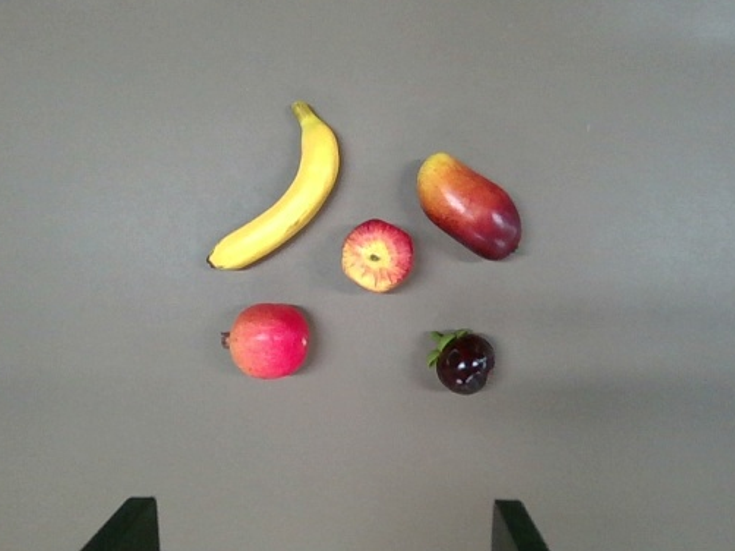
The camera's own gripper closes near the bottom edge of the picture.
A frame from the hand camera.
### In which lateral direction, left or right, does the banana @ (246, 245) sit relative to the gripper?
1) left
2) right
1

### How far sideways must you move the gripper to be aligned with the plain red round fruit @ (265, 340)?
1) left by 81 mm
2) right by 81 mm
1

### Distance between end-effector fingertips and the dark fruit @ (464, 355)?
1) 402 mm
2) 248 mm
1

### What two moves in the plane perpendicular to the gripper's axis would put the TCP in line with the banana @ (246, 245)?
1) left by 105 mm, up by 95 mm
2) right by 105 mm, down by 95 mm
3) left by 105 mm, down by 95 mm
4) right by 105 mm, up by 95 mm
1

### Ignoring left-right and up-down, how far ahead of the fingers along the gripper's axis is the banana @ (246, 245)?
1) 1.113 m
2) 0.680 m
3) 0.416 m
3

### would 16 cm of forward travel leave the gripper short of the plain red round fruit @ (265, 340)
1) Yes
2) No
1

